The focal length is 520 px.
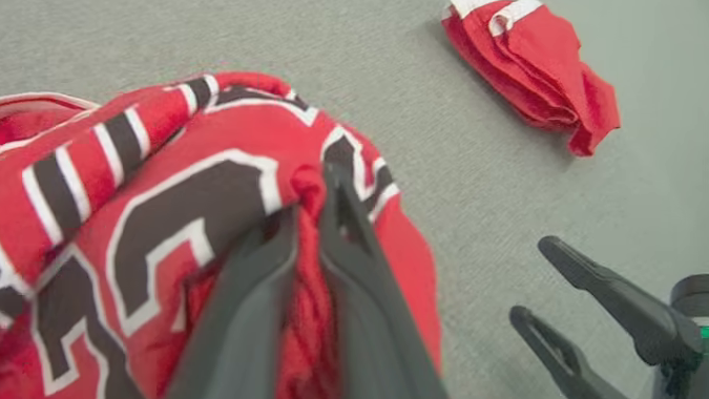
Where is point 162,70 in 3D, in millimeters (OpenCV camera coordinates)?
(-118, -79, 298)

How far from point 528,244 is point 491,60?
0.486 ft

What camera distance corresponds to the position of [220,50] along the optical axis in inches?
12.84

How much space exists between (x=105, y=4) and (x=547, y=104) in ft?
1.095

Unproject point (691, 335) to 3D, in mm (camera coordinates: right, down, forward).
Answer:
(155, 62, 256)

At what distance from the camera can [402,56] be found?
1.346 feet

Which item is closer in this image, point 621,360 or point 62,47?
point 62,47

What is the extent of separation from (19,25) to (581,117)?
0.399 m

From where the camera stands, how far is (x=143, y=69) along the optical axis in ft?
0.959

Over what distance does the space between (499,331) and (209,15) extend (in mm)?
283

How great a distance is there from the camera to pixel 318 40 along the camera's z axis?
0.375 m

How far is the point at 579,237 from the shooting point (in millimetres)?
414

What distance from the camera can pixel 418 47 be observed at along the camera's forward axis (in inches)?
16.77

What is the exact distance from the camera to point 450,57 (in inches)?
17.31

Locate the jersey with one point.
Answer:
(61, 253)

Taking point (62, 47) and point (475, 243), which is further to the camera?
point (475, 243)

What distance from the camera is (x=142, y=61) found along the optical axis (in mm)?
295
